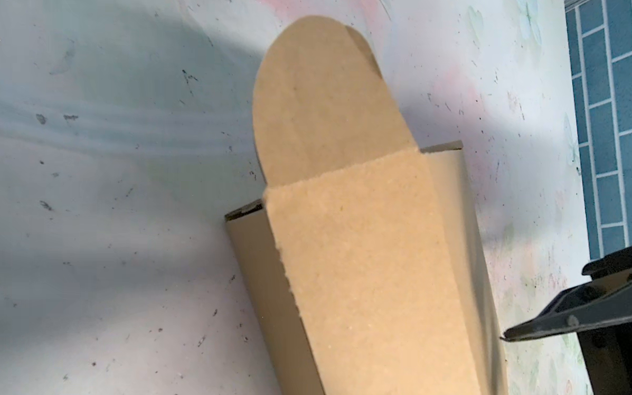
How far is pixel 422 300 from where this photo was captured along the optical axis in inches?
3.69

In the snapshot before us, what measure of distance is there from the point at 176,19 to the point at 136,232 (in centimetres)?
9.3

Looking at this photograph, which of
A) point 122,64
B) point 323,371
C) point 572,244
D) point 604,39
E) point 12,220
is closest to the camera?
point 323,371

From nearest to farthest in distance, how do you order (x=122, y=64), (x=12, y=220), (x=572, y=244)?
(x=12, y=220) < (x=122, y=64) < (x=572, y=244)

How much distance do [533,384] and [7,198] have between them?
0.49 metres

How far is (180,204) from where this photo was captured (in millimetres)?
163

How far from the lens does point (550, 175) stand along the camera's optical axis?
1.687ft

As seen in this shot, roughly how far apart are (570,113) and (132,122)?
0.70 metres

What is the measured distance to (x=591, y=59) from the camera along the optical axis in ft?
2.26

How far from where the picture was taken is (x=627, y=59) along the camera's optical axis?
0.65 meters

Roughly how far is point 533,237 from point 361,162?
44.6cm

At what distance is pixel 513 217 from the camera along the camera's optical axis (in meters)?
0.41

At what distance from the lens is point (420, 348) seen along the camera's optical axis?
92 millimetres

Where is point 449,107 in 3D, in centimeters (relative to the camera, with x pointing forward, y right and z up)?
(33.9, 12.4, 7.4)

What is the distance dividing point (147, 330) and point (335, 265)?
99 millimetres

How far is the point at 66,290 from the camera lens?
13.0cm

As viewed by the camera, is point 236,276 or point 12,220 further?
point 236,276

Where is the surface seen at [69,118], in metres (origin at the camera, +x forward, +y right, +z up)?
(0.145, -0.090, 0.025)

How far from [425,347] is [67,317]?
12.5cm

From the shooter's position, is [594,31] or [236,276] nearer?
[236,276]

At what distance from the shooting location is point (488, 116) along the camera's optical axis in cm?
39.4

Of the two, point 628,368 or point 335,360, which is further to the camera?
point 628,368

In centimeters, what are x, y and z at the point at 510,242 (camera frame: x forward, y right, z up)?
(39.2, 22.5, -4.9)
